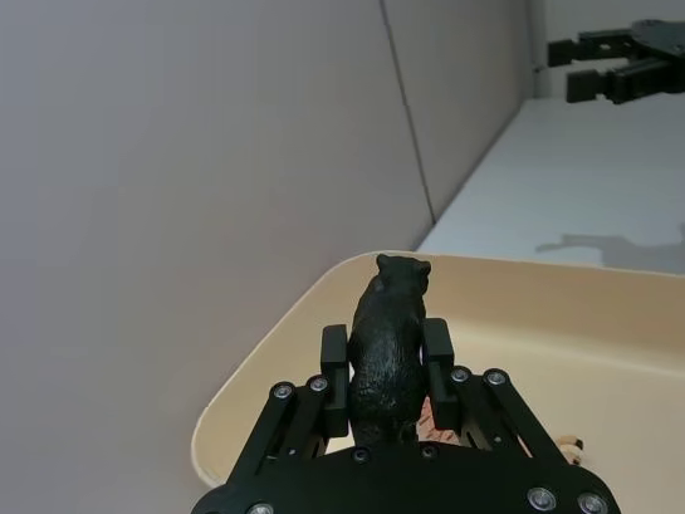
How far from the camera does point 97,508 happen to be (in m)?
0.282

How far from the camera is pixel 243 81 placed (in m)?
0.359

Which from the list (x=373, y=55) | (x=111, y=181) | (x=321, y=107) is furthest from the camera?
(x=373, y=55)

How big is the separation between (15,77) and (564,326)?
394 mm

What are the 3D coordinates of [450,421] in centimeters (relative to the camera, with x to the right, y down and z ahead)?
(3.4, 5.1, 15.4)

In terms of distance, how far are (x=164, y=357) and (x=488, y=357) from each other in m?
0.255

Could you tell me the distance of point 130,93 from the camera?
28.7cm

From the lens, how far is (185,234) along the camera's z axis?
0.323 metres

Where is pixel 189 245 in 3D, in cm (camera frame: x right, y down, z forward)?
(-10.0, -0.8, 32.6)

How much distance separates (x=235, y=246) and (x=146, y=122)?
105mm

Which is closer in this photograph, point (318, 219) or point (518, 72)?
point (318, 219)

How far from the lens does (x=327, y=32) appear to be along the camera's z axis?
0.443 metres

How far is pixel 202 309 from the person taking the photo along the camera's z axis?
33.8cm

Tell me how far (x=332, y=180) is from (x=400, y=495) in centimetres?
36.7

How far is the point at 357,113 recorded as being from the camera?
487mm

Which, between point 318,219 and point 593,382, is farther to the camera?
point 318,219

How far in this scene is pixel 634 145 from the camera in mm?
686

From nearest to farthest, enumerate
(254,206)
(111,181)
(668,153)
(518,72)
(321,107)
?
(111,181) → (254,206) → (321,107) → (668,153) → (518,72)

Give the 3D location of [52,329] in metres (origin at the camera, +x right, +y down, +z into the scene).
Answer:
(-0.148, 0.037, 0.257)

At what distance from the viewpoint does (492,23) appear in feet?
2.523

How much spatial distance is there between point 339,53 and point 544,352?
32.4 cm

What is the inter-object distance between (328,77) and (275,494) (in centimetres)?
39.6

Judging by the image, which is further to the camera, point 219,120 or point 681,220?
point 681,220
